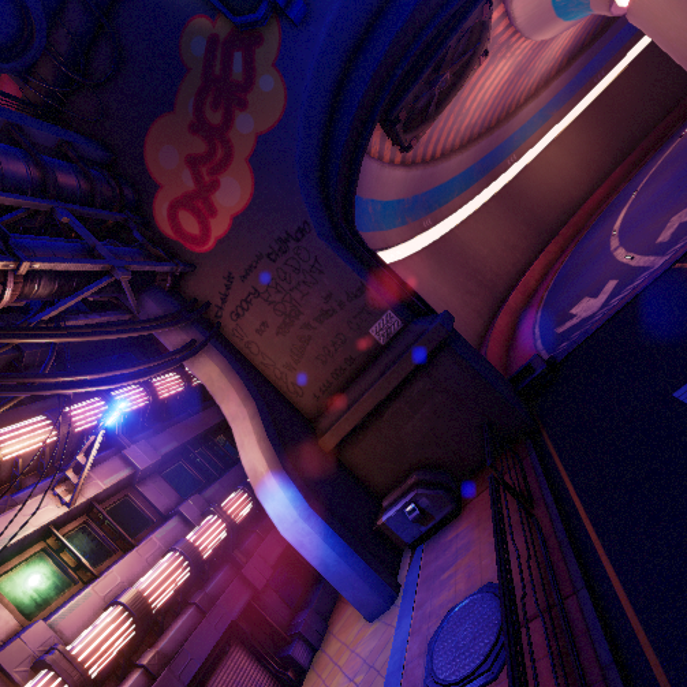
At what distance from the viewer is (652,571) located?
215 inches

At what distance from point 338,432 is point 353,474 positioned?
1508 mm

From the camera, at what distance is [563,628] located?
5471mm

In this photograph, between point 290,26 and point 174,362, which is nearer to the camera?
point 174,362

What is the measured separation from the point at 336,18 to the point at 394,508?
44.6ft

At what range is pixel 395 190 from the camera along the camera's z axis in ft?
81.3

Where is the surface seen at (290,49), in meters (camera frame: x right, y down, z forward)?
(-1.47, -8.13, 12.74)

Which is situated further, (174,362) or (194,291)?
(194,291)

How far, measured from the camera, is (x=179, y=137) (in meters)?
14.0

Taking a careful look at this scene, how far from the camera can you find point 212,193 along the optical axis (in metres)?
14.0

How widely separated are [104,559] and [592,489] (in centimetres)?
1103

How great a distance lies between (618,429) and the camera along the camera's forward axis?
8805 millimetres

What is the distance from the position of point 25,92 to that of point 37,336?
1112 centimetres

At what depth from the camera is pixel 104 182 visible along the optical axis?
532 inches

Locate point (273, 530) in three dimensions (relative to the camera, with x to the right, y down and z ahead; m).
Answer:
(-2.25, 6.10, 13.88)

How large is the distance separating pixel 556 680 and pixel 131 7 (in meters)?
18.6

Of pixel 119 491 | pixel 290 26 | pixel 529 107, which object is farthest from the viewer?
pixel 529 107

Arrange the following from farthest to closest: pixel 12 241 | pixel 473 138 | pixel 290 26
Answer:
1. pixel 473 138
2. pixel 290 26
3. pixel 12 241

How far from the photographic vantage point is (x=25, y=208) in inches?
443

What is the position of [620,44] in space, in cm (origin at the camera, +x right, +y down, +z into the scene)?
(2723, -2915, 4413)

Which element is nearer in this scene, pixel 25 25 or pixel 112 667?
pixel 112 667

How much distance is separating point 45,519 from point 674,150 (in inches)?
1682

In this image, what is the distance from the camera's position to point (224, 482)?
46.1 ft
